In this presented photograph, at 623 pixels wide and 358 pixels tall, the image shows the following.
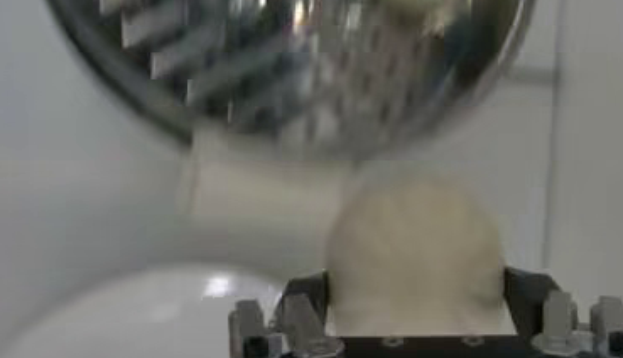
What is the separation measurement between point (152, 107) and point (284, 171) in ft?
0.301

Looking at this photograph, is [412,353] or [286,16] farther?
[286,16]

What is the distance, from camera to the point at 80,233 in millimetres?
460

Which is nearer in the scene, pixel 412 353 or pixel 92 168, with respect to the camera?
pixel 412 353

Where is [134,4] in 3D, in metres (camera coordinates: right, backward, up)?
(-0.102, -0.340, 0.103)

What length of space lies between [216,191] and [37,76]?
0.250 meters

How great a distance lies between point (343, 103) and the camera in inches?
14.53

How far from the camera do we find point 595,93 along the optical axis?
58.7cm

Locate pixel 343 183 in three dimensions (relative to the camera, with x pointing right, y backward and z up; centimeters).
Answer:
(1.9, -31.0, -0.2)

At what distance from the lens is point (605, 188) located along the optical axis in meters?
0.579

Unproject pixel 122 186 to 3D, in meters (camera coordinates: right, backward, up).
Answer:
(-0.148, -0.470, -0.005)

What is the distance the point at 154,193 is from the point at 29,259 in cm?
9.9

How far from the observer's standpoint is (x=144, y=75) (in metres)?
0.337

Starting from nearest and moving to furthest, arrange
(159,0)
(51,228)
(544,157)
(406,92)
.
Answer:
(159,0) → (406,92) → (51,228) → (544,157)

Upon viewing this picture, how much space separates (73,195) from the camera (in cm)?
46.1

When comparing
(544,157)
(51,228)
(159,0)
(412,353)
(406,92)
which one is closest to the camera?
(412,353)

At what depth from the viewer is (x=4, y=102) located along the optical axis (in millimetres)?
456

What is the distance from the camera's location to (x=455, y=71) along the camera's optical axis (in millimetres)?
366

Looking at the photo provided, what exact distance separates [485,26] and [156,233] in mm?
303

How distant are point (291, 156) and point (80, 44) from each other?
134 millimetres

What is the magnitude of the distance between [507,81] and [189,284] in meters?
0.370

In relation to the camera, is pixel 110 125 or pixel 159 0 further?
pixel 110 125

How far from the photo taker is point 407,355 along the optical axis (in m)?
0.155
